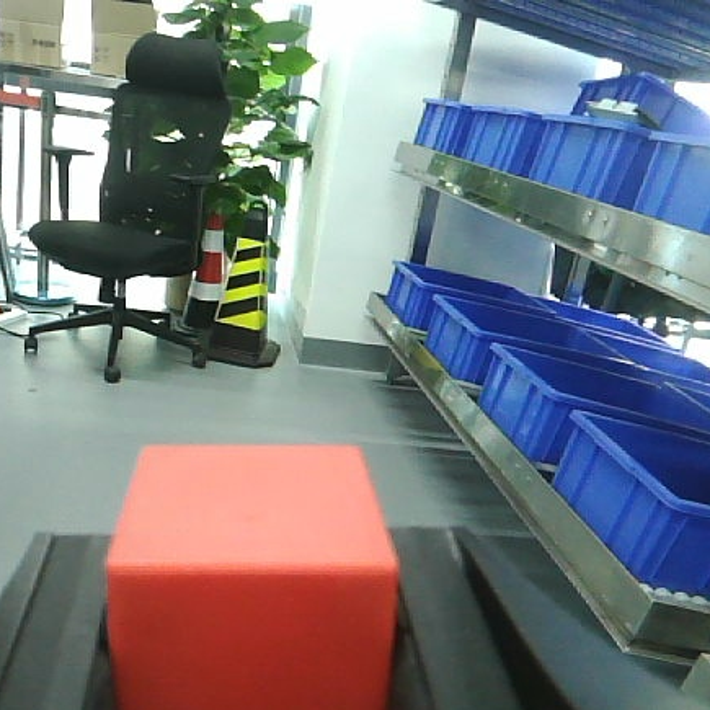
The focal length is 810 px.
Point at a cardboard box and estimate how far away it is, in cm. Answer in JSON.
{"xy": [108, 61], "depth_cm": 335.2}
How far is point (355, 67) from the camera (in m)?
2.876
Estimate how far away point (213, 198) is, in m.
3.264
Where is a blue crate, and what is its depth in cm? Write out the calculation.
Location: (588, 155)
Endpoints: (580, 193), (601, 120)
Apparent size = √((601 - 580)² + (193 - 120)²) = 76 px
Physical size ≈ 14.5 cm
Distance = focal length · physical size / apparent size = 810 · 14.5 / 76 = 154.5 cm
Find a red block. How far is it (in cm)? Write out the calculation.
Location: (253, 562)
Endpoints: (108, 614), (394, 614)
Apparent size = 394 - 108 = 286 px
Physical size ≈ 3.1 cm
Distance = focal length · physical size / apparent size = 810 · 3.1 / 286 = 8.8 cm
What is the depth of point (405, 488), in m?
2.316
